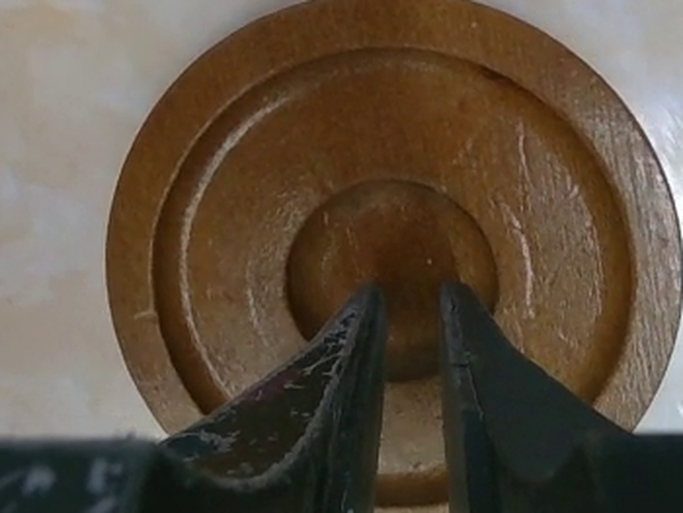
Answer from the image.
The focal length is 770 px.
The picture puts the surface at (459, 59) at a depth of 13.8 cm.
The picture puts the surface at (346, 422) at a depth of 8.7 cm.
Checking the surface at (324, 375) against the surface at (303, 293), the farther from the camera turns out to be the surface at (303, 293).
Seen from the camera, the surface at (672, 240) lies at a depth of 14.1 cm.
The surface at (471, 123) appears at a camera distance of 14.1 cm.
